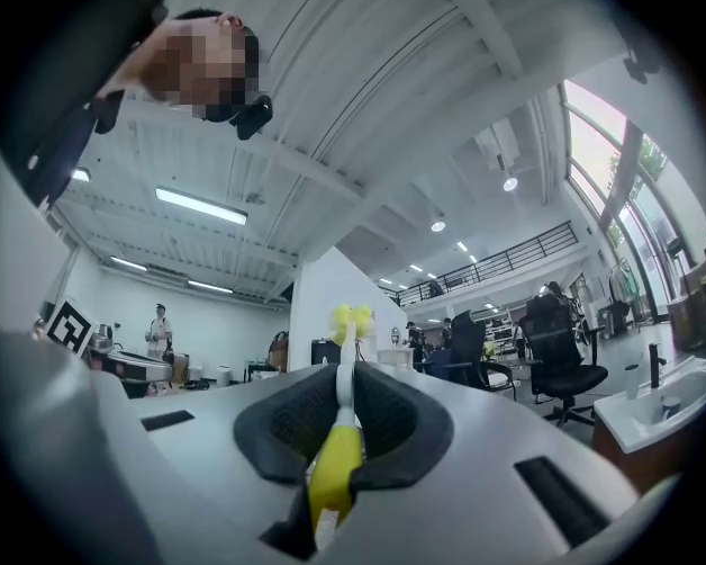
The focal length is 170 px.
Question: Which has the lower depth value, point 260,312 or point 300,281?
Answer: point 300,281

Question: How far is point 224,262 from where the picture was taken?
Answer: roughly 3.29 m

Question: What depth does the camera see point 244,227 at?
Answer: roughly 2.33 m

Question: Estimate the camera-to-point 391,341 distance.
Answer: roughly 4.61 m

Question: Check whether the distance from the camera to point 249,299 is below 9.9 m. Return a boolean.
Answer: true

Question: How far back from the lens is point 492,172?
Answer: roughly 3.96 m

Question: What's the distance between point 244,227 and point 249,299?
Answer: roughly 3.25 m

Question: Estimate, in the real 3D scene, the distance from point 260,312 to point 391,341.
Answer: roughly 4.19 m

